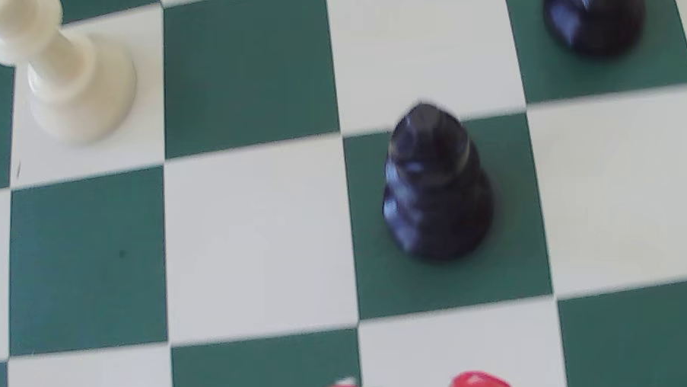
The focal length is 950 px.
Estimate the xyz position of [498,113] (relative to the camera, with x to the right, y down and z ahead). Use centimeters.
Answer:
(3.2, -1.6, 19.1)

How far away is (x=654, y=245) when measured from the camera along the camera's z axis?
0.178 metres

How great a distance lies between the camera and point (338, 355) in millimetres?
180

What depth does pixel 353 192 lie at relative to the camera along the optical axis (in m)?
0.190

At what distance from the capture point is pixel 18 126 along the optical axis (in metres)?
0.207

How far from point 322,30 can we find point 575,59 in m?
0.055

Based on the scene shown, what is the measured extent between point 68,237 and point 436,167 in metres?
0.084

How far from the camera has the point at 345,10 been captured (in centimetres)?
20.2

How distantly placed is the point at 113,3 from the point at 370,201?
3.12 inches

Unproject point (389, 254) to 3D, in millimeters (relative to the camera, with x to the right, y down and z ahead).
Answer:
(9, 12, 185)

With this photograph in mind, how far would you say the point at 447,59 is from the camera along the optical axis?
0.641ft

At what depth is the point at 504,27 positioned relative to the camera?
19.6cm

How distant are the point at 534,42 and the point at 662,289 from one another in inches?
2.31

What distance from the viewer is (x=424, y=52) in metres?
0.197

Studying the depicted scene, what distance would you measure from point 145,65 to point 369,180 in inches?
2.29

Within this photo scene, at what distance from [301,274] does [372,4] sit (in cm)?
6.1

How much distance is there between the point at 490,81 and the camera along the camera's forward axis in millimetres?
193

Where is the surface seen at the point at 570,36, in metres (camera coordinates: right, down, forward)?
(0.047, -0.033, 0.189)
